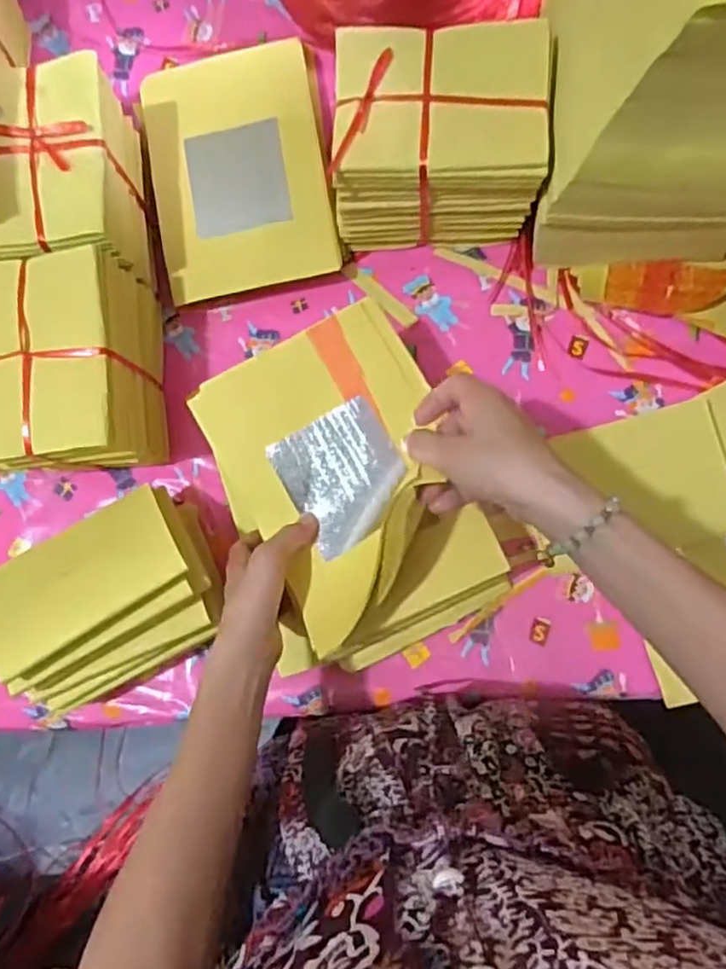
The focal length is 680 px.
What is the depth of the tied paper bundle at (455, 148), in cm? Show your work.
Edge pixels: (443, 27), (443, 243)
True size ≈ 18.8 cm
Apparent size = 243 − 27 = 216 px
Depth = focal length × true size / apparent size = 680 × 18.8 / 216 = 59.2 cm
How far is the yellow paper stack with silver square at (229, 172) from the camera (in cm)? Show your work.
Edge pixels: (219, 55), (257, 290)
True size ≈ 23.3 cm
Apparent size = √((257 − 219)² + (290 − 55)²) = 238 px
Depth = focal length × true size / apparent size = 680 × 23.3 / 238 = 66.6 cm
